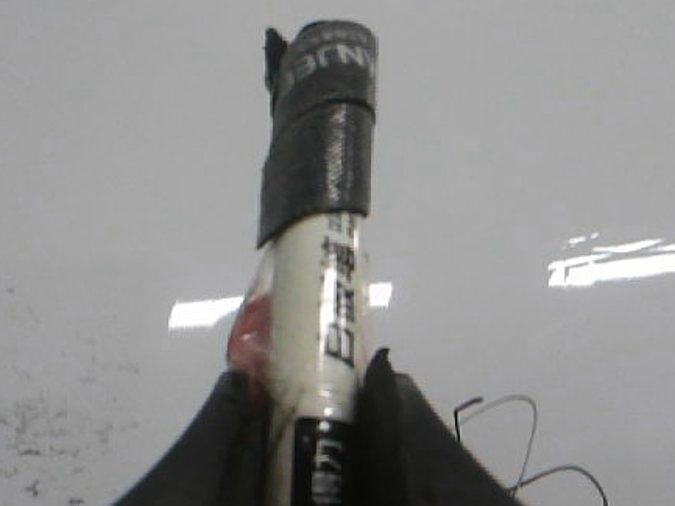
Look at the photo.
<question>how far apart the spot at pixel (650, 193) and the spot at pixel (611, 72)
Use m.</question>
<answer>around 0.076 m</answer>
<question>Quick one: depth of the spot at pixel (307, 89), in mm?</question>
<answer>around 141 mm</answer>
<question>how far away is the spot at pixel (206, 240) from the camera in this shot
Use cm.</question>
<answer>around 38.5 cm</answer>
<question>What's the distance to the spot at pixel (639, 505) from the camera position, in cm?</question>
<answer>around 43.4 cm</answer>
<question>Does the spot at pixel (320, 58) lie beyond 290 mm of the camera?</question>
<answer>no</answer>
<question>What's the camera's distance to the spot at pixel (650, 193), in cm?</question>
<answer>around 46.4 cm</answer>
